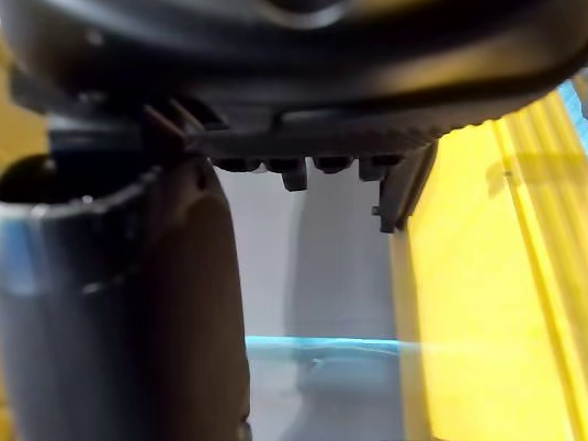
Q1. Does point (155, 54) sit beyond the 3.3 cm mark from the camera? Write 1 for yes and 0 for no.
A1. 1

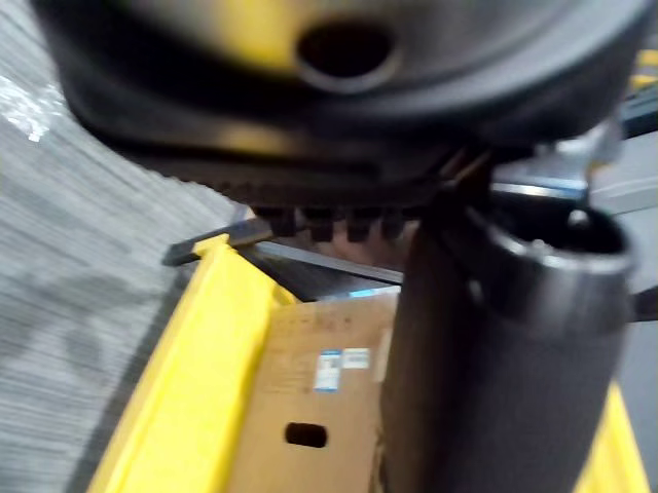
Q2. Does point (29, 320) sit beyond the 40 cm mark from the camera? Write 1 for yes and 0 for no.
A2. 1

